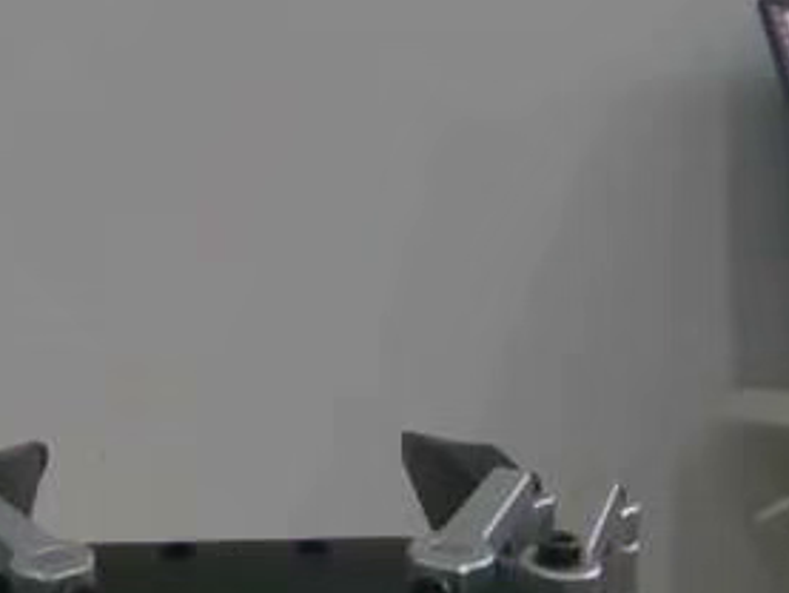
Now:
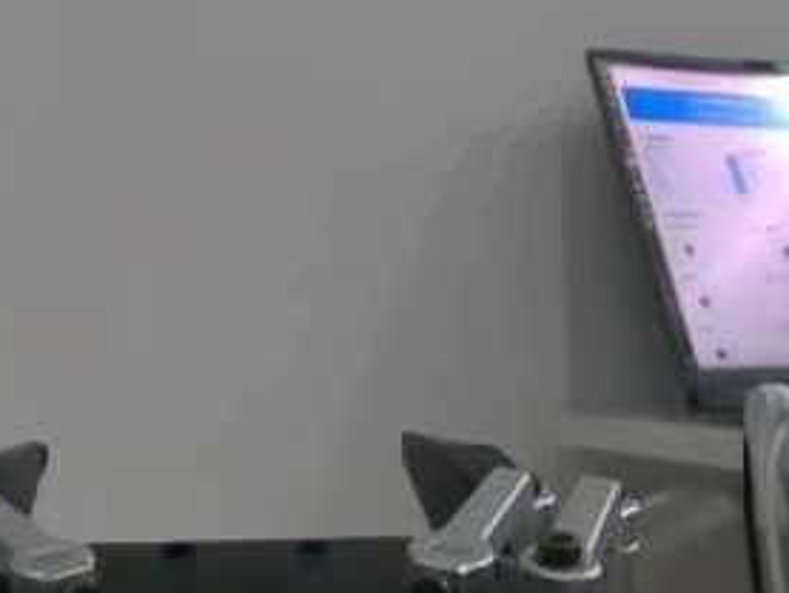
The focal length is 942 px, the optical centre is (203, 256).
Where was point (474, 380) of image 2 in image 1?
[630, 350]
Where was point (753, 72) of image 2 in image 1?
out of view
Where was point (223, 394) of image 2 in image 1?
[364, 358]
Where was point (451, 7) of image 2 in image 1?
out of view
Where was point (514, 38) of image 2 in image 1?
out of view
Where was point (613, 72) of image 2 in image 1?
out of view
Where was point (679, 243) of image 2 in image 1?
out of view
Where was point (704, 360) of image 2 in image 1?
out of view
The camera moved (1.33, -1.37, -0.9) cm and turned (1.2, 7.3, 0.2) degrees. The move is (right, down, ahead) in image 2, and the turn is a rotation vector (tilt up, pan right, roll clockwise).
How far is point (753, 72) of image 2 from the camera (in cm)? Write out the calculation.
Match in image 1: out of view, so can't triangulate
Estimated depth ≈ 73.1 cm
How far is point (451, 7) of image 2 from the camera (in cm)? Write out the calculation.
Match in image 1: out of view, so can't triangulate
Estimated depth ≈ 72.7 cm
